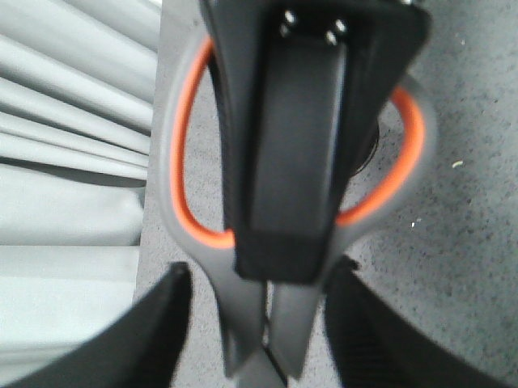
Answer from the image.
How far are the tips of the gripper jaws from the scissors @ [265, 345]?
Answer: 2cm
